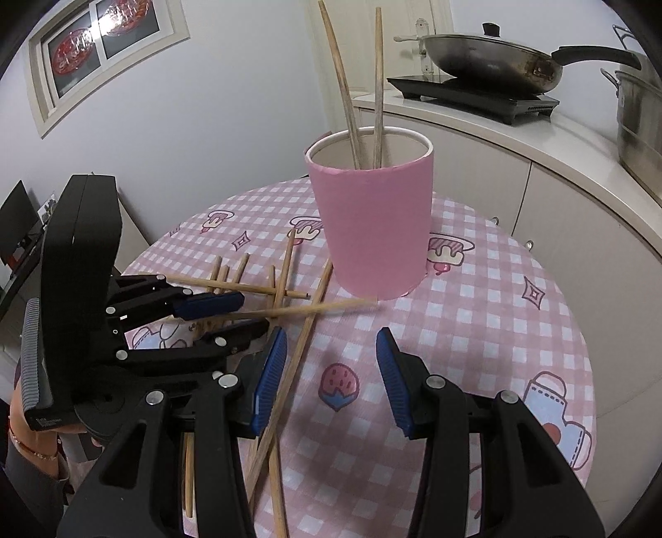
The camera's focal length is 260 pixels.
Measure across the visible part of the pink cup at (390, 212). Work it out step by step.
Real span: about 7.0 cm
Endpoints: (321, 219), (431, 208)
Span in pixels = sqrt((431 - 321)^2 + (219 - 208)^2) = 111 px
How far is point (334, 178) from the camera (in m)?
0.128
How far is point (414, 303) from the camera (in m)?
0.186
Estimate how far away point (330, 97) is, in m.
1.294
